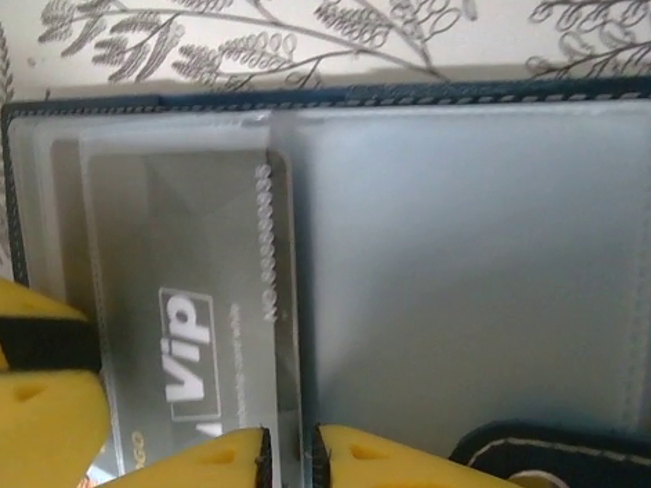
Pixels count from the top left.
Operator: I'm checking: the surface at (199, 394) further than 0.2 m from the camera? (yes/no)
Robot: No.
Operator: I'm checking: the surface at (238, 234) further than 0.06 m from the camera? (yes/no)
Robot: Yes.
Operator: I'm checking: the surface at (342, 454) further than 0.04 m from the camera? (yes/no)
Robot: Yes.
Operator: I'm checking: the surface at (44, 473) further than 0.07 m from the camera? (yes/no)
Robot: Yes.
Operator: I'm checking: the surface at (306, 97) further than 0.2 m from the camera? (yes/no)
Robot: No.
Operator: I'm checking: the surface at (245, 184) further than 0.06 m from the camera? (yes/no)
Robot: Yes.
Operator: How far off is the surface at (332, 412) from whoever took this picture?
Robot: 0.099 m.
